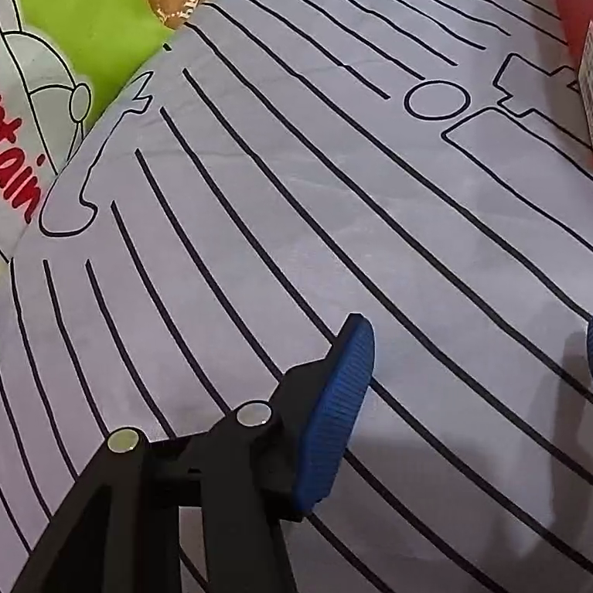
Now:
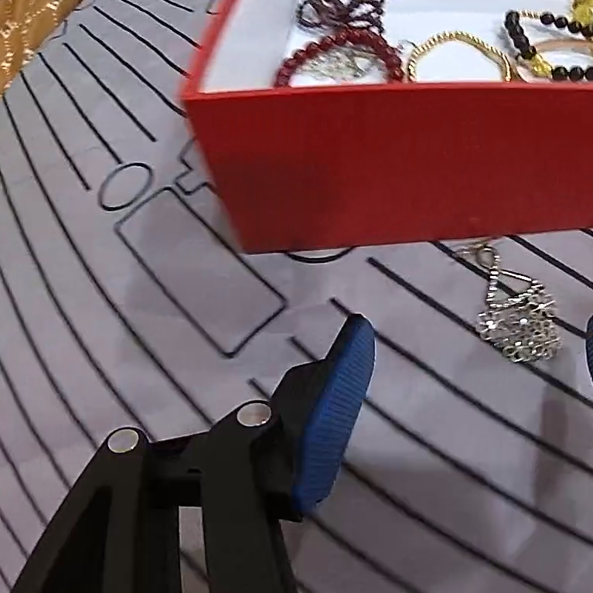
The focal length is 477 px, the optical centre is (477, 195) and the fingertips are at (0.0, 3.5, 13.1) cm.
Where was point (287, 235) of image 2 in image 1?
out of view
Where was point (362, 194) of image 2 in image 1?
out of view
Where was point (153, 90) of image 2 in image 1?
[431, 19]
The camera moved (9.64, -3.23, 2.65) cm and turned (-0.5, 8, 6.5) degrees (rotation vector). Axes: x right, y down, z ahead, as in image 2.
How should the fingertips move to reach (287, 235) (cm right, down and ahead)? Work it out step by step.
Match in image 1: out of view, so can't triangulate
Depth ≈ 14.2 cm
Right of the camera ≈ -6.0 cm
Down from the camera ≈ 1.3 cm
From the fingertips = (right, down, depth) - fingertips = (-6.0, 1.3, 14.2) - (0.0, 3.5, 13.1) = (-6.0, -2.2, 1.1) cm
Between the fingers? no
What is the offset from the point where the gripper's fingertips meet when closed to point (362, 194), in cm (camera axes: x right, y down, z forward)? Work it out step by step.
Match in image 1: out of view, so can't triangulate
Depth ≈ 13.3 cm
Right of the camera = (x - centre x) × depth / focal length = (362 - 477) × 13.3 / 477 = -3.2 cm
Down from the camera = (y - centre y) × depth / focal length = (194 - 195) × 13.3 / 477 = 0.0 cm
From the fingertips = (right, down, depth) - fingertips = (-3.2, 0.0, 13.3) - (0.0, 3.5, 13.1) = (-3.2, -3.5, 0.2) cm
Between the fingers? no
